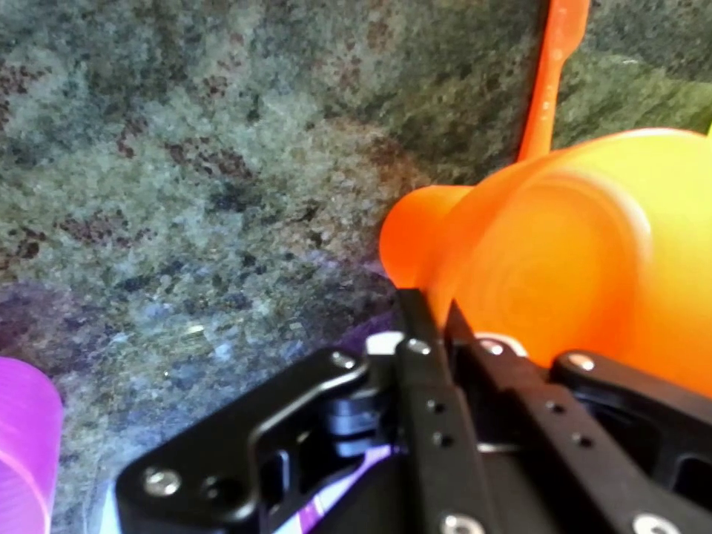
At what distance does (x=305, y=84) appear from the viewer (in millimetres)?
255

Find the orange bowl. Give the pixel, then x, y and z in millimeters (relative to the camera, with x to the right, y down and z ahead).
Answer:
[569,259], at (77, -3, 202)

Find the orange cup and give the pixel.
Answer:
(418, 230)

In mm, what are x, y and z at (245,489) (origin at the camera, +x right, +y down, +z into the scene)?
(-18, 35, 85)

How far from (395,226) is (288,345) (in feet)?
0.280

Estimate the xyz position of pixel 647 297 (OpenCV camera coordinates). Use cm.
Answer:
(10.3, 1.1, 19.9)

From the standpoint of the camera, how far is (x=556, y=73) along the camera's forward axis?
0.288 m

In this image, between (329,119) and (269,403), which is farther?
(329,119)

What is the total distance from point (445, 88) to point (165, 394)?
0.211 m

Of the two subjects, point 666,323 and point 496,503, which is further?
point 666,323

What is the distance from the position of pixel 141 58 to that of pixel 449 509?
0.225 metres

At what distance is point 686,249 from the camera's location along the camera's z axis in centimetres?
18.5

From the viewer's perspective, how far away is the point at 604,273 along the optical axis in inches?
8.00

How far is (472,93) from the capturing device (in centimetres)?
28.2

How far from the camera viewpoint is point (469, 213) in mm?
163

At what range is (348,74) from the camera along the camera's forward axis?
26.0 cm

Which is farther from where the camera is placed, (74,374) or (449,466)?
(74,374)

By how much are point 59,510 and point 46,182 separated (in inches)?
6.73

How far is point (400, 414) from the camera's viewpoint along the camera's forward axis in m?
0.097
